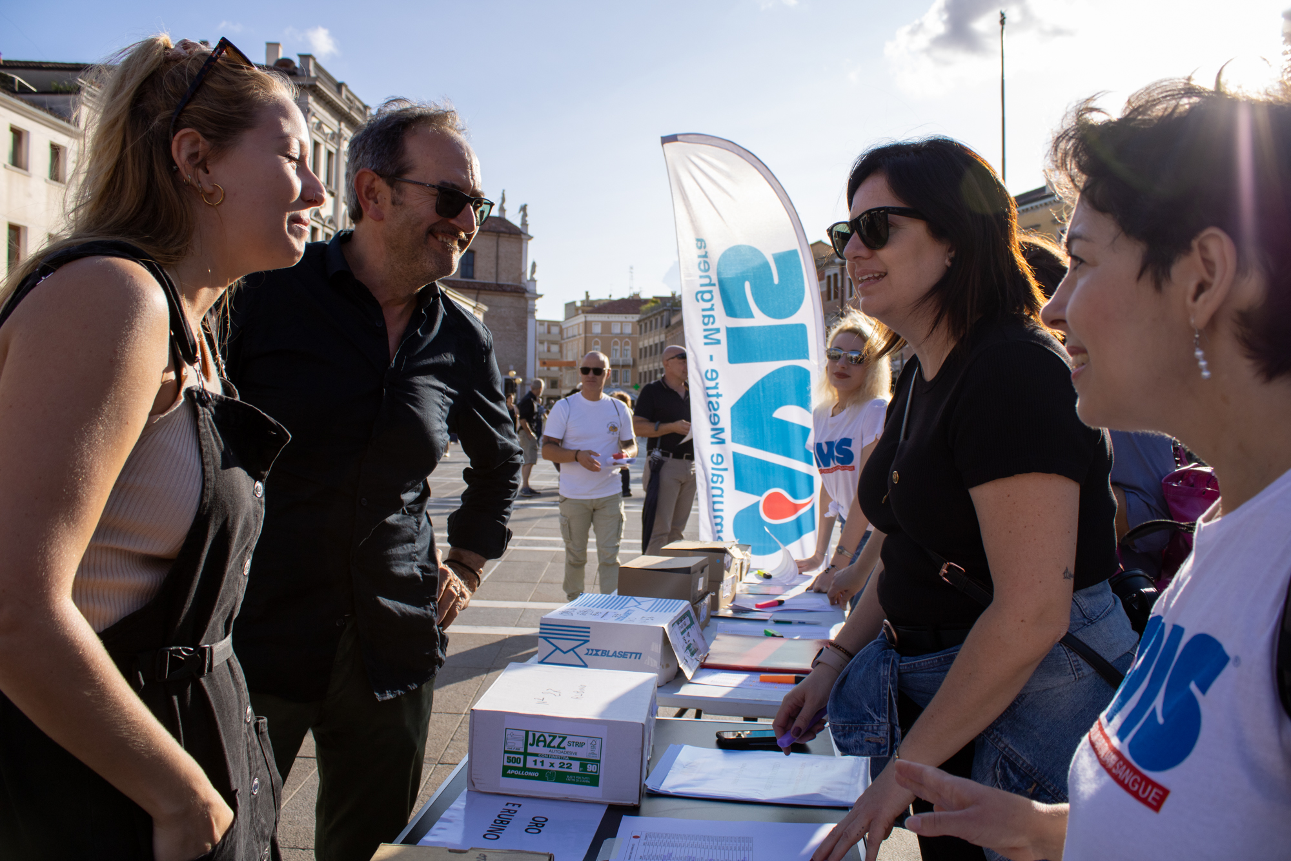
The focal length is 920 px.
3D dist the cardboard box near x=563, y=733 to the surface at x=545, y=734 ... 25 millimetres.
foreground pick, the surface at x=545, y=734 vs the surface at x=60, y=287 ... The surface at x=60, y=287.
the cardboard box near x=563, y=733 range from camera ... 1224 millimetres.
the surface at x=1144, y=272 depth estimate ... 769 millimetres.
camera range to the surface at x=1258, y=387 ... 715 millimetres.
